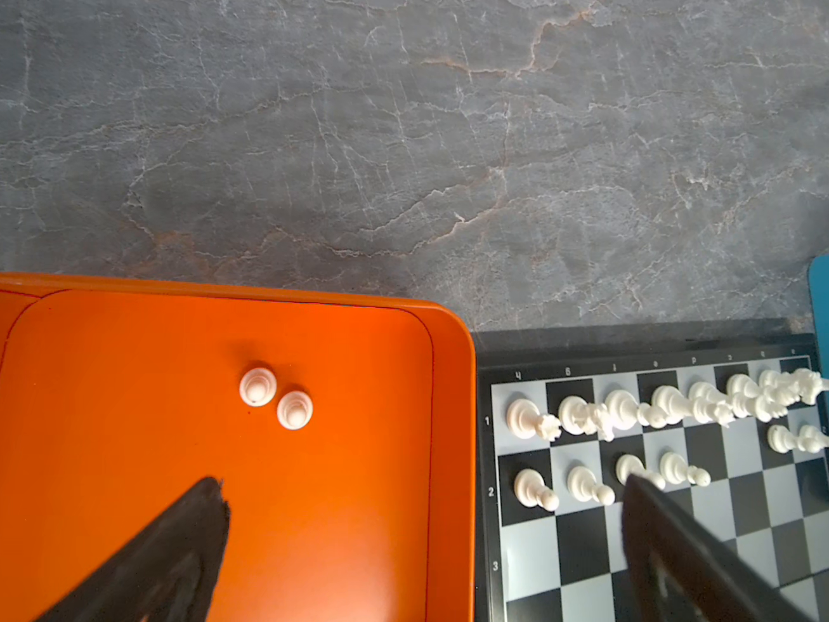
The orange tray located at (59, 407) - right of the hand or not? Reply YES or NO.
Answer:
NO
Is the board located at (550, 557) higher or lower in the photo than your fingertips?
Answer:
In the photo, the board located at (550, 557) appears lower than the fingertips.
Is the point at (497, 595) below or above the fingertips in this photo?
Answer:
In the photo, the point at (497, 595) is below the fingertips.
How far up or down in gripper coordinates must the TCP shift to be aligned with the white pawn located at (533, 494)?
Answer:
Move 10.2 centimetres down.
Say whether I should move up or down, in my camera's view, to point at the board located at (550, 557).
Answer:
Should be down.
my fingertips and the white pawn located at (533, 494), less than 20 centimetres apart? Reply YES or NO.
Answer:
YES
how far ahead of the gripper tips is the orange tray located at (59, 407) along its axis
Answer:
Around 6.9 centimetres forward.
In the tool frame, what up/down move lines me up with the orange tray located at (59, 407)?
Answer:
Move 4.2 centimetres down.
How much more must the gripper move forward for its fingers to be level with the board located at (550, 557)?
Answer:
6.7 centimetres.
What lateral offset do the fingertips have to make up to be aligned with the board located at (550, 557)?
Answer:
Close to 6.5 centimetres right.
